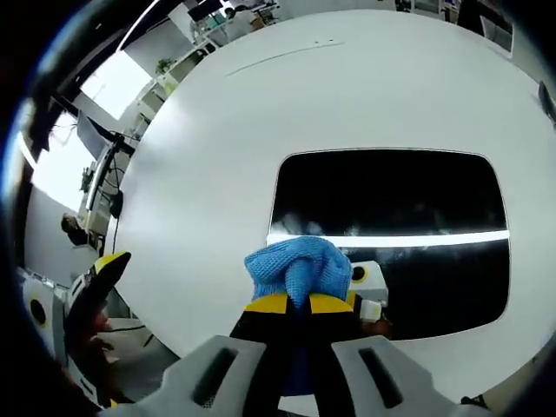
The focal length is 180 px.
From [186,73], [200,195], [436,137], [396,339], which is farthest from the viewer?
[186,73]

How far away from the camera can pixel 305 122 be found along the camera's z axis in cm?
19.8

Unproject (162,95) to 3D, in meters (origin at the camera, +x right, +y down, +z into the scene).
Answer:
(-3.021, -2.770, 2.945)

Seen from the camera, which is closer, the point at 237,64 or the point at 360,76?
the point at 360,76

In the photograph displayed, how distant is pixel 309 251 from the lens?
10.7 cm

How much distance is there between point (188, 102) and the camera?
395 mm

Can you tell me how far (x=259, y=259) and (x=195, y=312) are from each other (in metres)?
0.14

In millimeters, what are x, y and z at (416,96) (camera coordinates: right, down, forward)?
(166, -147, 156)

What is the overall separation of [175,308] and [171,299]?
0.01 m

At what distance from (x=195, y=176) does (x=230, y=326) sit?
0.20m

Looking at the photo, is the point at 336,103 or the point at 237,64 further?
the point at 237,64

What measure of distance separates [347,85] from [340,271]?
0.24m

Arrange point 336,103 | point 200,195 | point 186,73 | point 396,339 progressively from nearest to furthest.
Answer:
point 396,339
point 336,103
point 200,195
point 186,73

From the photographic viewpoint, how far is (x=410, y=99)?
6.21 inches

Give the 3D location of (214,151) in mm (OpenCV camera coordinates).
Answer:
(-108, -87, 243)

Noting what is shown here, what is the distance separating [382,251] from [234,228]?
141 millimetres

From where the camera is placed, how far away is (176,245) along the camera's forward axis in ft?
0.69

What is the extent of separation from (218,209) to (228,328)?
0.432 ft

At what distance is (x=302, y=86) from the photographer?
0.748 feet

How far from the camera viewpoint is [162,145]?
35.2cm

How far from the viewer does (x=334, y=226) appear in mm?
143

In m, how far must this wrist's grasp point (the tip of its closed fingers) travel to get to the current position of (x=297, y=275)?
0.03

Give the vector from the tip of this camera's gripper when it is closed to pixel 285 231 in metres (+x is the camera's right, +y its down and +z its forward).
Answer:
(-0.013, -0.038, 0.029)

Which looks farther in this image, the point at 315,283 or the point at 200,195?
the point at 200,195

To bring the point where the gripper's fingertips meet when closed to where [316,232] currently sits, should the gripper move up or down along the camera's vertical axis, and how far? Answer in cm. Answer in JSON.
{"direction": "up", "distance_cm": 3.8}

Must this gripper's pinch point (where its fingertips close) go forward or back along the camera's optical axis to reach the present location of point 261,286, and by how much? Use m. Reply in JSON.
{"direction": "back", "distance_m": 0.019}

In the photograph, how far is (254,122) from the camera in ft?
0.76
